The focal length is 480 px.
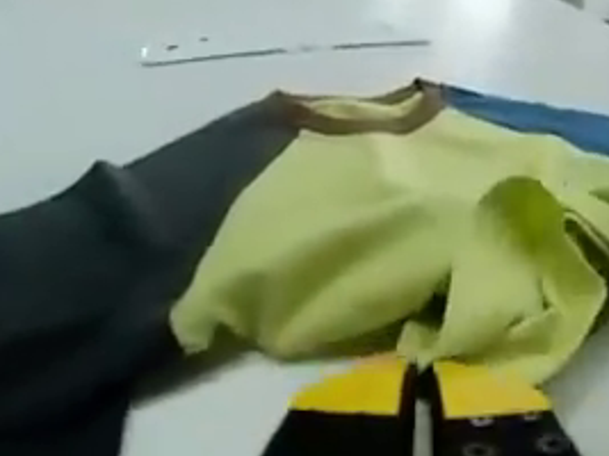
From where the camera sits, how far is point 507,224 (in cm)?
17.5

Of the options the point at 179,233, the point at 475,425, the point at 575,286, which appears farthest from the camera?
the point at 179,233

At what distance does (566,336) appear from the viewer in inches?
5.94

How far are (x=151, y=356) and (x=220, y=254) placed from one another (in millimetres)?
62

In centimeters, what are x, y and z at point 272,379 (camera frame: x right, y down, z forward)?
(-1.5, 6.0, 18.4)

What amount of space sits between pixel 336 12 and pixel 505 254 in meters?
0.439

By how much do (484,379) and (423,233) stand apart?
0.097m

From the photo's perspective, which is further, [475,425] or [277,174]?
[277,174]

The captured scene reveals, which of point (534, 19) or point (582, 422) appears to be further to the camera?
point (534, 19)

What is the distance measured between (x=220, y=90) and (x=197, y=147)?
3.36 inches

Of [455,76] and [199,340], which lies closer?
[199,340]

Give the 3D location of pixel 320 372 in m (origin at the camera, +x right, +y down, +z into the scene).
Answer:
(0.004, 0.057, 0.185)

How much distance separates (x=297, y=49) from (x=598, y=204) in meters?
0.320

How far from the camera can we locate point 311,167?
0.930ft

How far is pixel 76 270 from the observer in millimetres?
212

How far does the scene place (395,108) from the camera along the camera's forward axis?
13.29 inches

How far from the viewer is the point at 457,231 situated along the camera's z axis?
0.188 m

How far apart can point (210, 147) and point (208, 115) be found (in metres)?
0.047

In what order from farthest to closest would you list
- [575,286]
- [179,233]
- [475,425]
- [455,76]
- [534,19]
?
[534,19], [455,76], [179,233], [575,286], [475,425]

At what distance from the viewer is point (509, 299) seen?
152mm

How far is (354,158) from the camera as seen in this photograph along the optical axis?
292 mm

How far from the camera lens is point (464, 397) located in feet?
0.318

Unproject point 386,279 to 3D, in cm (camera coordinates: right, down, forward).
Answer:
(3.2, 2.0, 18.6)
